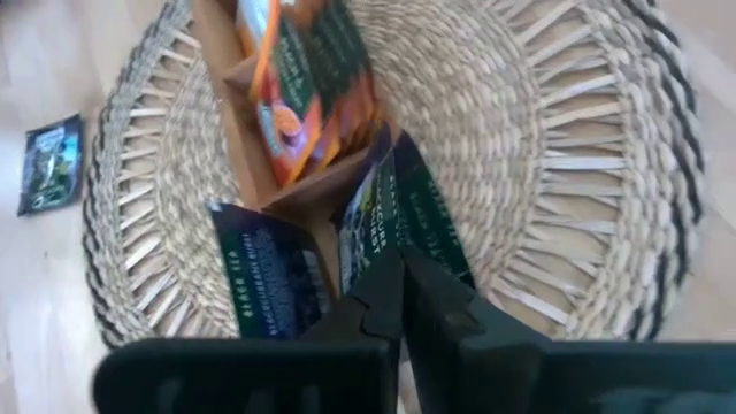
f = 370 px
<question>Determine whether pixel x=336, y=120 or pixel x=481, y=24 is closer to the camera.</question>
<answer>Pixel x=336, y=120.</answer>
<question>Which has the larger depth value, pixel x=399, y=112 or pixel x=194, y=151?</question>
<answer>Pixel x=194, y=151.</answer>
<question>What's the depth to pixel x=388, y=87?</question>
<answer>Approx. 224 mm.</answer>
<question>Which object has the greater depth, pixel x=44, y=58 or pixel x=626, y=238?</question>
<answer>Pixel x=44, y=58.</answer>
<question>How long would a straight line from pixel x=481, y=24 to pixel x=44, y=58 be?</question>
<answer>Approx. 374 mm.</answer>
